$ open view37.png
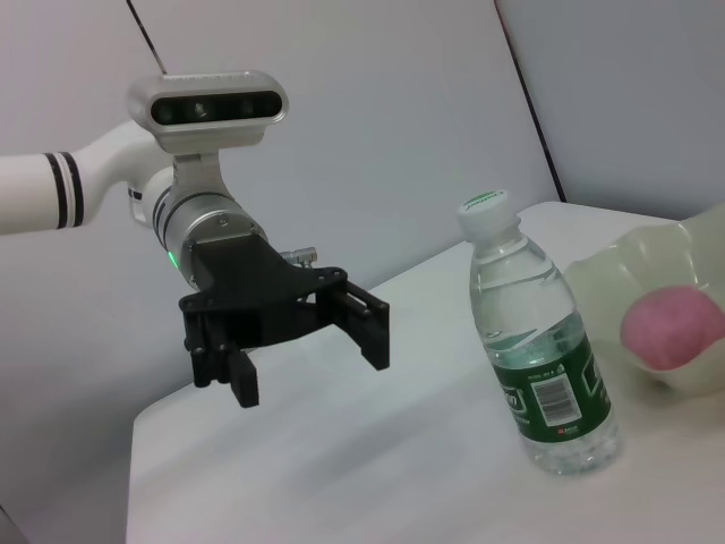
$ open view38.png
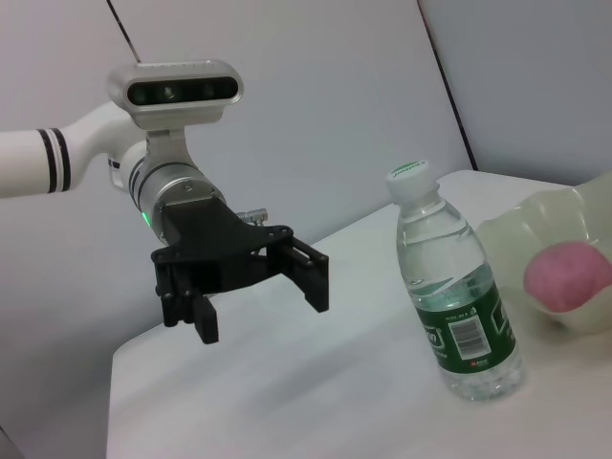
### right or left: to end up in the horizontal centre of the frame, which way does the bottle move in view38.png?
left

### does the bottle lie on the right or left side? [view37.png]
right

